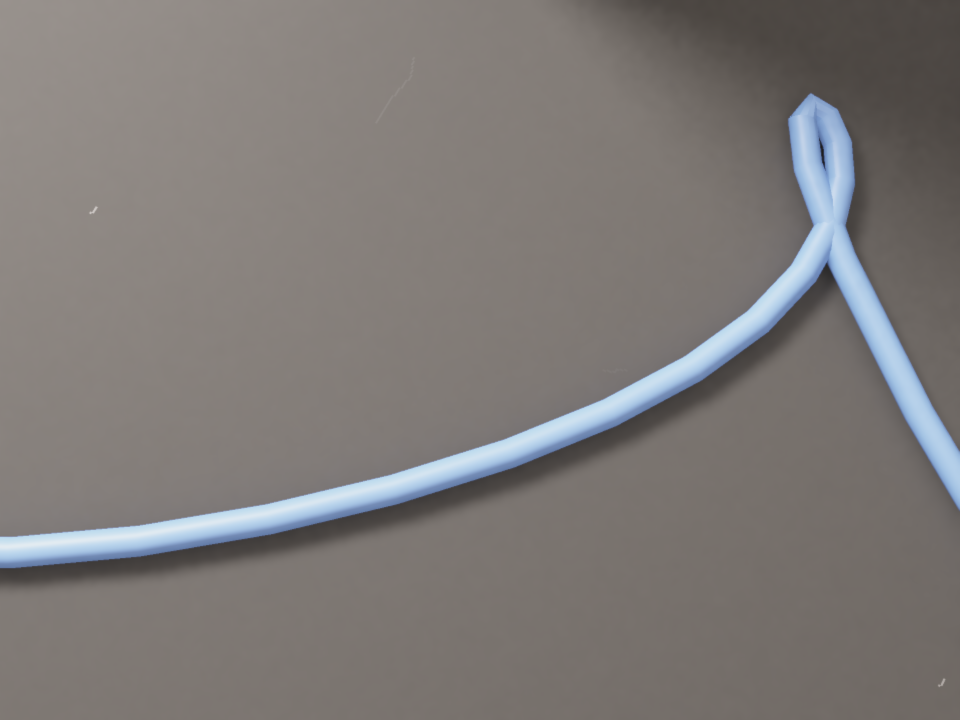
Query: How far away from the viewer does the point at (139,378) sit?
Result: 23.8 cm
Query: What's the depth of the point at (953,539) in this frame?
Result: 24.2 cm
Query: What's the distance from my viewpoint to the point at (902,426)?
Result: 24.6 cm
Query: Distance, the point at (334,504) to the point at (139,378)?
Result: 4.4 cm
Query: How far is the point at (261,714) from the point at (889,480)?
Result: 12.3 cm
Query: From the camera, how far is the point at (261,279)?
Result: 24.3 cm
